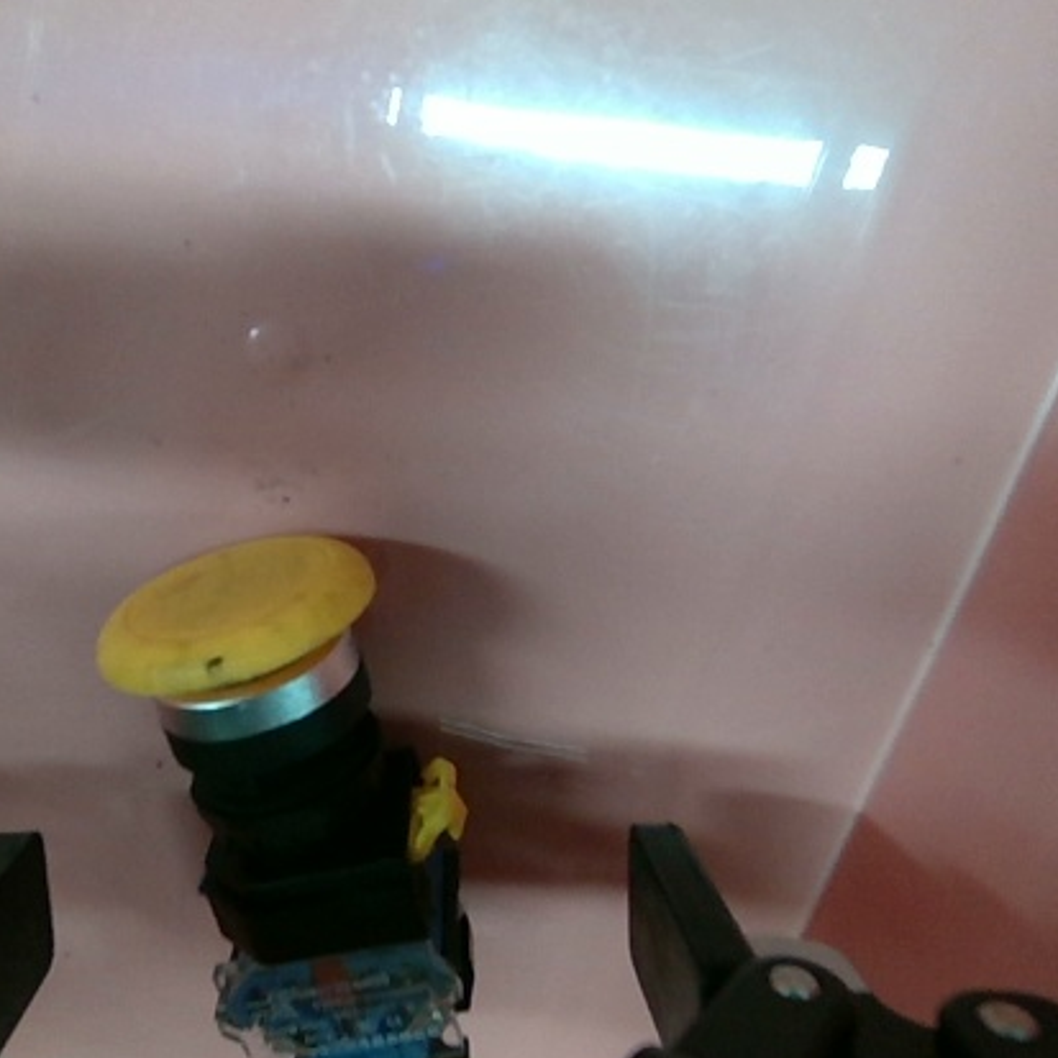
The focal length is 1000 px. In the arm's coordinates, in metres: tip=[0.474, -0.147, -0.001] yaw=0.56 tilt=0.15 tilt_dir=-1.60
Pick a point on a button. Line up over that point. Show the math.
Button: at (288, 800)
Going straight down, the gripper lands at: (342, 879)
Gap right in the image ≈ -0.002 m
Gap up in the image ≈ 0.029 m
Image right, in the arm's axes = (cos(yaw), sin(yaw)) = (cos(0.56), sin(0.56)) = (0.847, 0.531)
Image up, in the arm's axes = (-sin(yaw), cos(yaw)) = (-0.531, 0.847)
Move = gap right * image right + gap up * image up = -0.002 * (0.847, 0.531) + 0.029 * (-0.531, 0.847) = (-0.017, 0.024) m
Goal = tip + move = (0.474, -0.147) + (-0.017, 0.024) = (0.457, -0.123) m
Length of the move = sqrt((-0.017)^2 + 0.024^2) = 0.029 m
Lined up already (within 0.02 m)? 0.029 >= 0.02, so no
